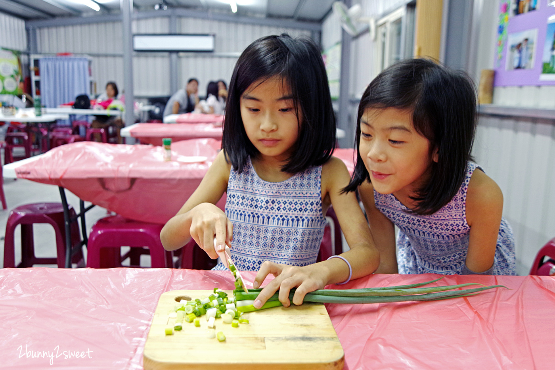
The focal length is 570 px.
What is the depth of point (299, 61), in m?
1.137
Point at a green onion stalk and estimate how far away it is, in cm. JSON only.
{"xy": [366, 294], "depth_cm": 89.8}
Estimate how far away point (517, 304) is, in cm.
90.9
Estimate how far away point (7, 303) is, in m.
0.881
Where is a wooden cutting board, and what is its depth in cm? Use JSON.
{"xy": [245, 340], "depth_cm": 80.0}
